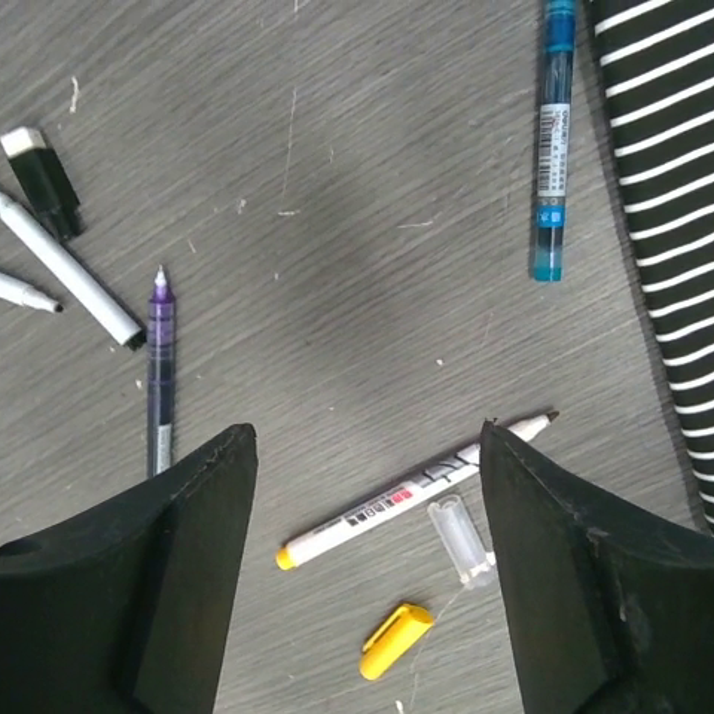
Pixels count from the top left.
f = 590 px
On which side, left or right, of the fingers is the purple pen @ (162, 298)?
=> left
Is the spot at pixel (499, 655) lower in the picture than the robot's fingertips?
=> yes
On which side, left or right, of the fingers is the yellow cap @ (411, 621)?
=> right
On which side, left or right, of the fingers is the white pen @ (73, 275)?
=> left
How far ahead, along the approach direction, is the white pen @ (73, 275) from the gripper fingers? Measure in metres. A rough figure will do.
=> 0.09m
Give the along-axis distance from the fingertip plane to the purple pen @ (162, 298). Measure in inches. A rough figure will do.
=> 3in
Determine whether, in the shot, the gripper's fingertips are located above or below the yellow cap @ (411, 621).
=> above
